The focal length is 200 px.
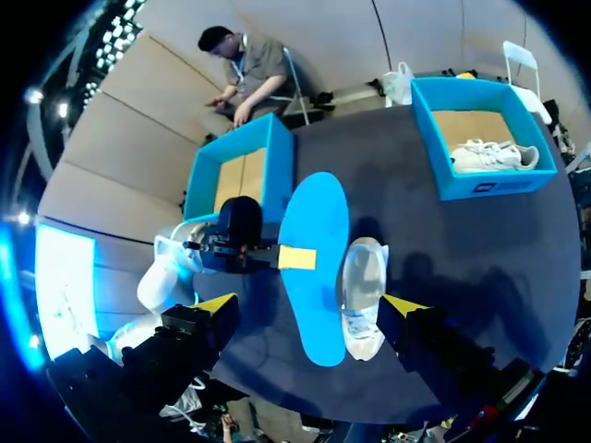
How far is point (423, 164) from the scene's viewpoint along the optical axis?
0.434m

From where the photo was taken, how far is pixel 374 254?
386 millimetres

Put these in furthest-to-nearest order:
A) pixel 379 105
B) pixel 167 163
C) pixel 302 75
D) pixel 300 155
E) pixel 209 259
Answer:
pixel 167 163
pixel 379 105
pixel 302 75
pixel 300 155
pixel 209 259

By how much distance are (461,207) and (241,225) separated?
489mm

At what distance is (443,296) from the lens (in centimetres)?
35.6

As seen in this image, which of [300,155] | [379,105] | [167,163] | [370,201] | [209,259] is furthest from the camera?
[167,163]

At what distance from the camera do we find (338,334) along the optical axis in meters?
0.203

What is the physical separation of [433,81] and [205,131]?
2.609 m

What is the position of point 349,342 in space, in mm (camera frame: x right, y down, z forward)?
(91, 259, 373)

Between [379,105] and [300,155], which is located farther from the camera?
[379,105]

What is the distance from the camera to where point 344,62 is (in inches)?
44.41

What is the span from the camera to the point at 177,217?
1894 millimetres

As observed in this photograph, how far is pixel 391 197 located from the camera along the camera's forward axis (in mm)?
456

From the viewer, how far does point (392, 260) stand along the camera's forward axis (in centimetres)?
42.7

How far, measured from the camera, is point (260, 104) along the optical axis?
41.14 inches

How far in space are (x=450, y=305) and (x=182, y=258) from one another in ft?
1.878

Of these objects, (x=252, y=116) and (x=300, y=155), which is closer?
(x=300, y=155)

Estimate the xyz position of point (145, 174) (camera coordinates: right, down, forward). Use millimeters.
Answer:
(-1788, -571, 1515)

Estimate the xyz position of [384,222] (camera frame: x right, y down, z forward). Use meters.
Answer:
(0.186, -0.010, 0.453)

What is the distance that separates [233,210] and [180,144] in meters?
2.409

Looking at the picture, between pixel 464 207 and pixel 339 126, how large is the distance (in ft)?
1.452

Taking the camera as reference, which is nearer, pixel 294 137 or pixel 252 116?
pixel 294 137

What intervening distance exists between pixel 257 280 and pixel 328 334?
40.7cm
